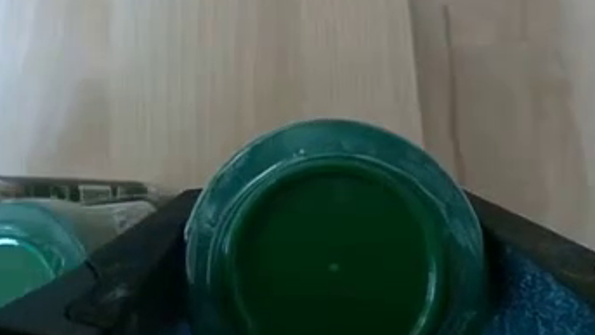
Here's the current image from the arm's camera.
green-lidded spice jar (x, y) - (333, 266)
